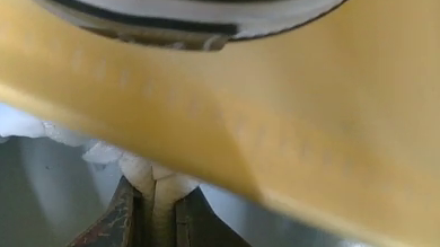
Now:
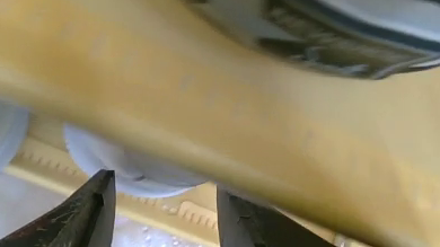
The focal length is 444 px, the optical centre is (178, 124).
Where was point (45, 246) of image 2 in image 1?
on the gripper
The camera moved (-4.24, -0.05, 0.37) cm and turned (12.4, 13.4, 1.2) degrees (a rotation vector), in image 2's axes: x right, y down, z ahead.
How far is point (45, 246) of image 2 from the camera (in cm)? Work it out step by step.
Same point in image 1: it moves with the camera, so can't triangulate
Depth by eye ≈ 8.5 cm
